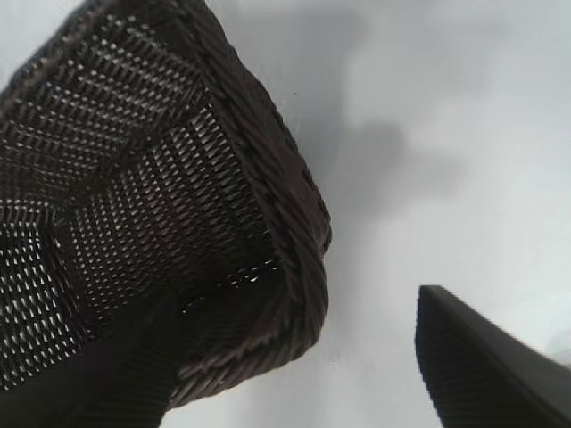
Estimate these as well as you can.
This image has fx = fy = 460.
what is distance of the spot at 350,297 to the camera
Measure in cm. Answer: 31.7 centimeters.
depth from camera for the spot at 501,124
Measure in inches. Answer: 11.2 inches.
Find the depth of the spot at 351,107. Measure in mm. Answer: 326 millimeters.
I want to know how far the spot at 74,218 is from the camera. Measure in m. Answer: 0.405 meters.
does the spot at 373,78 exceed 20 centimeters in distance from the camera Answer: Yep.
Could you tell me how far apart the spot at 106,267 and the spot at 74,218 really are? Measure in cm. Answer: 5.4 centimeters.
